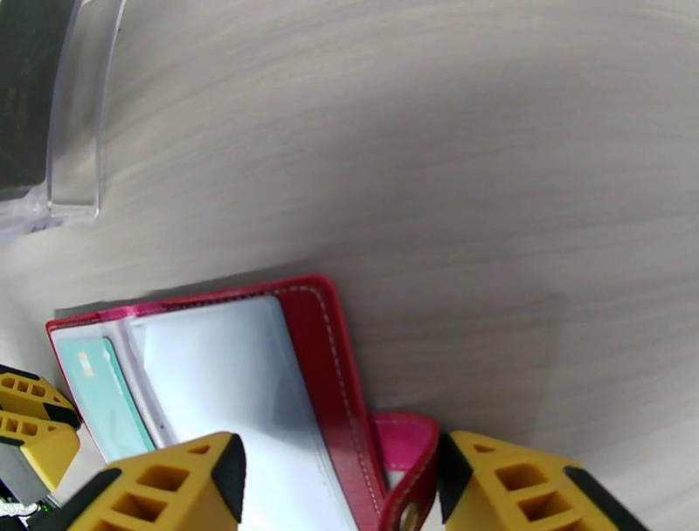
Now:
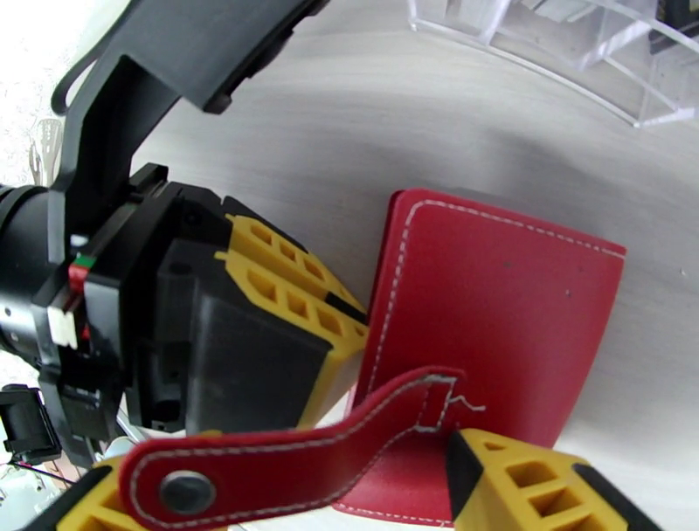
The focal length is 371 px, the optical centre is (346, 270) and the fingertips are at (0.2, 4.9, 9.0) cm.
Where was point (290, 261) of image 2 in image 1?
[21, 392]
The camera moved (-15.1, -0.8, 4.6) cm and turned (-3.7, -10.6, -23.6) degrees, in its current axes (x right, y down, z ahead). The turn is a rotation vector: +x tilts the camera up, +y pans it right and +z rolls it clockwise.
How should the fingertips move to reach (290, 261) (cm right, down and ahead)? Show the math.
Match in image 1: (21, 392)
Lens distortion: too large to triangulate
Estimated depth ~ 12.3 cm
Right of the camera = (x - centre x) * depth / focal length = (290 - 346) * 12.3 / 371 = -1.9 cm
Down from the camera = (y - centre y) * depth / focal length = (261 - 270) * 12.3 / 371 = -0.3 cm
From the fingertips = (right, down, depth) - fingertips = (-1.9, -0.3, 12.3) - (0.2, 4.9, 9.0) = (-2.1, -5.2, 3.3) cm
Would closing now pinch that exact spot? no
